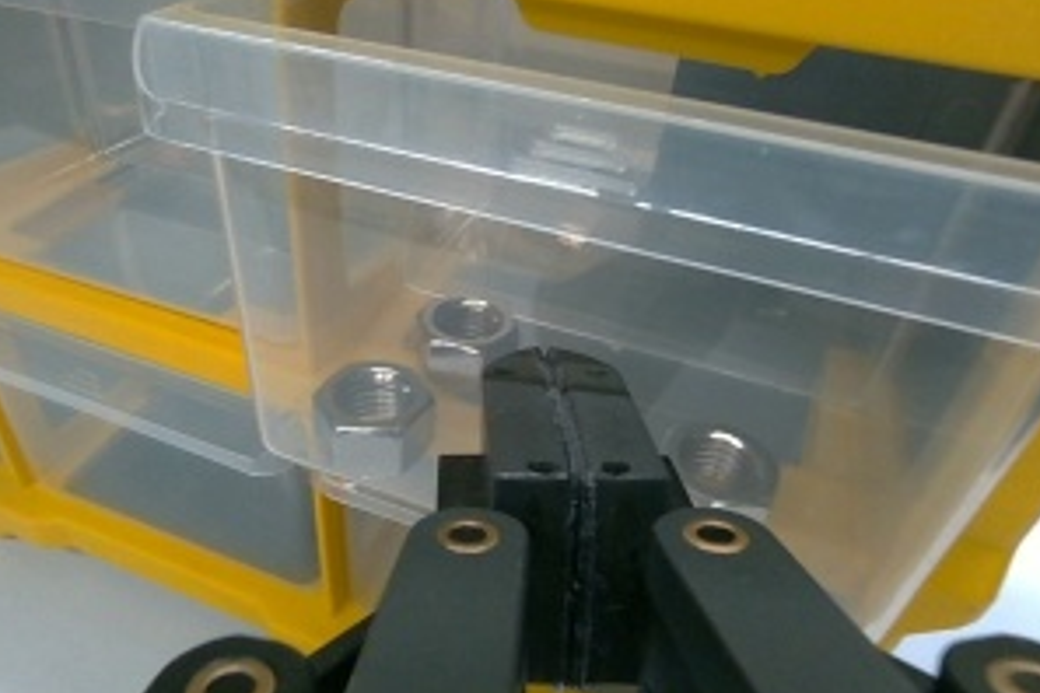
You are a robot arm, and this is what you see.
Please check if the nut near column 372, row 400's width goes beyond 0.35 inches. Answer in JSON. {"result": true}
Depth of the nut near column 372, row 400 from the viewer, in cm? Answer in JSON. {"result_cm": 13.0}
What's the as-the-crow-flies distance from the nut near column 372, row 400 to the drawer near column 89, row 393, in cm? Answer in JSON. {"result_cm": 10.1}
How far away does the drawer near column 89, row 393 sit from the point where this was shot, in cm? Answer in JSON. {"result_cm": 19.2}
